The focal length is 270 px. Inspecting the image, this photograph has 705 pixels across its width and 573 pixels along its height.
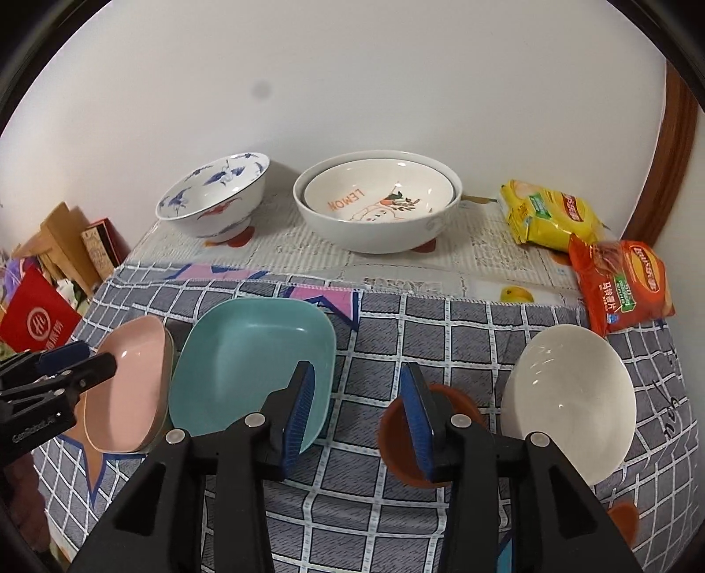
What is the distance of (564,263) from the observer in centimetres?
28.0

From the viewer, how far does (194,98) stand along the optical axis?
0.951ft

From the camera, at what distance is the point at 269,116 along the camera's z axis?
0.325 meters

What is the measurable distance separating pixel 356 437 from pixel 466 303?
0.153 meters

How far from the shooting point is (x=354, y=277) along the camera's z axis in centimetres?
27.0

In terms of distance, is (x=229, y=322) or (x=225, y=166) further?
(x=225, y=166)

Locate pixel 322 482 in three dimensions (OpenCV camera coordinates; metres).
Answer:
(-0.025, 0.126, 0.157)

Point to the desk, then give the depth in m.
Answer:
(441, 344), 0.225 m

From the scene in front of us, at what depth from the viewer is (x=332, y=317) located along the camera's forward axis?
249 millimetres

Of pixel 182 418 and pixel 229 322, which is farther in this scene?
pixel 229 322

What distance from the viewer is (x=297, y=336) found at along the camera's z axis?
0.776ft

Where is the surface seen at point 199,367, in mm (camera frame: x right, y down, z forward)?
(-143, 60, 210)

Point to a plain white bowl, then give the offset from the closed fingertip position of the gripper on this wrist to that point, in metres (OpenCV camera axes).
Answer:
[573, 397], offset (0.171, 0.041, 0.028)

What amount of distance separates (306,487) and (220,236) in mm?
325

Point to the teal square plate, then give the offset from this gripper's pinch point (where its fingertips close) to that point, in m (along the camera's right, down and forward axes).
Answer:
(247, 366), offset (-0.100, 0.022, 0.094)

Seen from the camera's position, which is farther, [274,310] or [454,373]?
[274,310]

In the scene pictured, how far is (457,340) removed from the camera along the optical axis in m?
0.223

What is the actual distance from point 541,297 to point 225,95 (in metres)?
0.510

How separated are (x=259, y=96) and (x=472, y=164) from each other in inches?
13.17

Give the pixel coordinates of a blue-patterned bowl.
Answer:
[216,199]

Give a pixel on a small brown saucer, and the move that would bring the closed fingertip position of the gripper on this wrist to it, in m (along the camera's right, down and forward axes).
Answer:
[397, 445], offset (0.024, 0.059, 0.030)

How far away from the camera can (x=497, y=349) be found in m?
0.214
